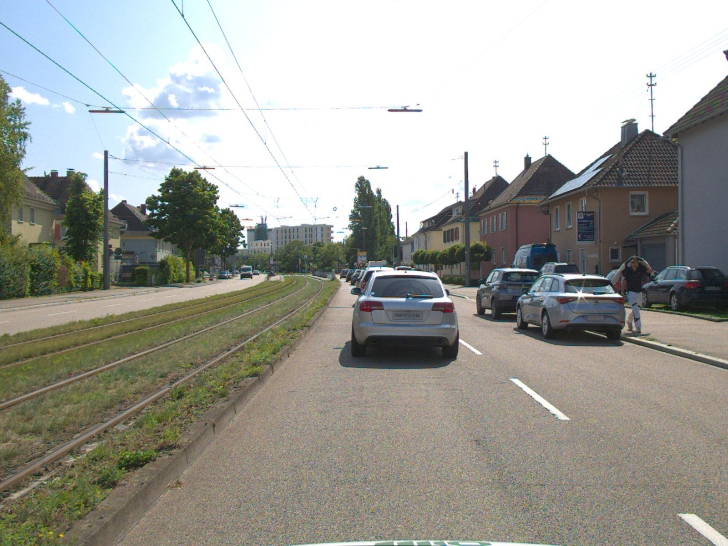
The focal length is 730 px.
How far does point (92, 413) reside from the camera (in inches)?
297

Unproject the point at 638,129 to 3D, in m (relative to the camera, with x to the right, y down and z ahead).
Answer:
(16.86, -8.41, 44.47)

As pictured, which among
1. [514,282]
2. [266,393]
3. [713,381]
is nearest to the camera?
[266,393]

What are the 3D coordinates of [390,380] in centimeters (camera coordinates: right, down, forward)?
(37, 142, 1013)

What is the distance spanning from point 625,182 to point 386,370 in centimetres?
3235

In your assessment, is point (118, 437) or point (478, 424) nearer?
point (118, 437)

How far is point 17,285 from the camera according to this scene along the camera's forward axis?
43447 millimetres

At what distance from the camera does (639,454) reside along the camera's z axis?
20.1 ft

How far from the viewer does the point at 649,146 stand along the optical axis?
4220cm

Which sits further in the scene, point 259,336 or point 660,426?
point 259,336

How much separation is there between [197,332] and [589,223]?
29.7 m

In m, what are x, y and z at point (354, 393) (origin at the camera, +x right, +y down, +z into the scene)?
(-0.12, 1.40, 8.98)

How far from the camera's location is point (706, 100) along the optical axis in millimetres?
28936

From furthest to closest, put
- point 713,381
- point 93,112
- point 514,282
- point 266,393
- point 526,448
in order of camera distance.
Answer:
point 93,112 → point 514,282 → point 713,381 → point 266,393 → point 526,448

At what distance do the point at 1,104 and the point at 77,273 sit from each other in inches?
649

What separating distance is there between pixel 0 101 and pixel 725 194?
35994 millimetres

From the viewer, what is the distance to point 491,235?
6903 cm

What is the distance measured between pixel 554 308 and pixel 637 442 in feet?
32.9

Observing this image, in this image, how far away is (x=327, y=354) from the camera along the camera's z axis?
13146 mm

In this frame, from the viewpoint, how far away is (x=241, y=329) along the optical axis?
1811cm

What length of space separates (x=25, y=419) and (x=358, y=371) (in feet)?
15.7

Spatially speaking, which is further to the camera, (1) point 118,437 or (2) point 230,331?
(2) point 230,331

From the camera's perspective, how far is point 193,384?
9.12 m
